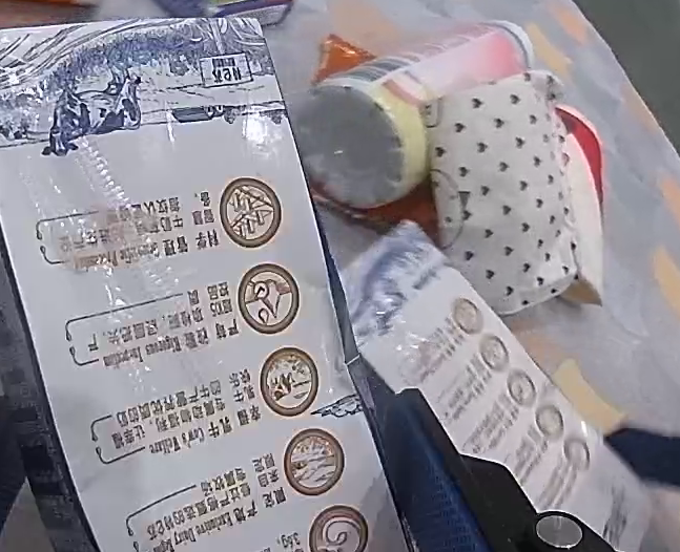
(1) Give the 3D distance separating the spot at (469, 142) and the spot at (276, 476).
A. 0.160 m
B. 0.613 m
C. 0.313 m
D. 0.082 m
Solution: A. 0.160 m
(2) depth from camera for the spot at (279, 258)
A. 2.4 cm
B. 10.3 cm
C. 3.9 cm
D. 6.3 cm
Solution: B. 10.3 cm
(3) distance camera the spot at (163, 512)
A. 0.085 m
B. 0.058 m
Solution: A. 0.085 m
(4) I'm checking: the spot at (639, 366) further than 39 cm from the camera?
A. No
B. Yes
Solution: A. No
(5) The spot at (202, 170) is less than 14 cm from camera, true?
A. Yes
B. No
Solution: A. Yes
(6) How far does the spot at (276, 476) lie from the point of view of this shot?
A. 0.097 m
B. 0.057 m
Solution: A. 0.097 m
